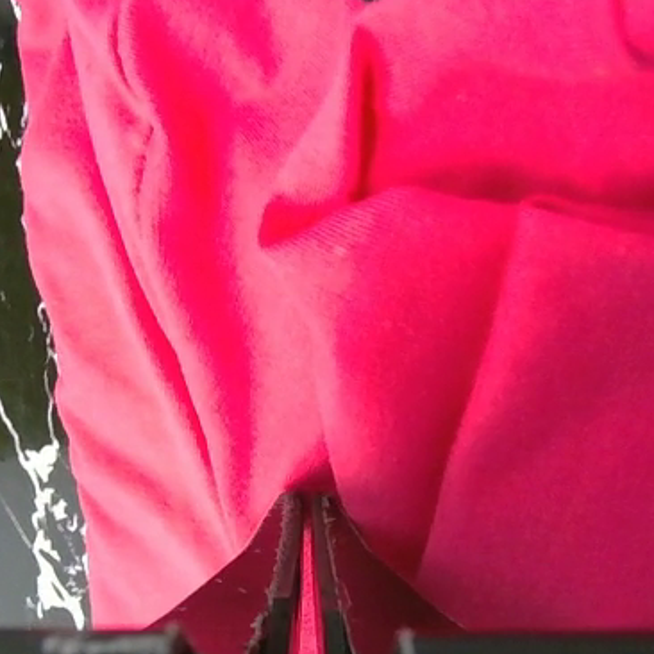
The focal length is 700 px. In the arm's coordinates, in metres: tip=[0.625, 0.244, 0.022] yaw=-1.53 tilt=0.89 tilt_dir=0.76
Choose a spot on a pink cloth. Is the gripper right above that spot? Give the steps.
Pink cloth: pixel (594, 338)
Spot straight below the gripper: (324, 499)
Error right in the picture ≈ 0.057 m
Error up in the picture ≈ 0.042 m
Picture right, in the arm's axes = (cos(yaw), sin(yaw)) = (cos(-1.53), sin(-1.53)) = (0.041, -0.999)
Picture up, in the arm's axes = (-sin(yaw), cos(yaw)) = (0.999, 0.041)
Move = error right × picture right + error up × picture up = 0.057 × (0.041, -0.999) + 0.042 × (0.999, 0.041) = (0.044, -0.055) m
Target = tip + move = (0.625, 0.244) + (0.044, -0.055) = (0.669, 0.189) m
Distance to move = √(0.044² + (-0.055)²) = 0.070 m
Lined up (within 0.02 m)? 0.070 ≥ 0.02, so no
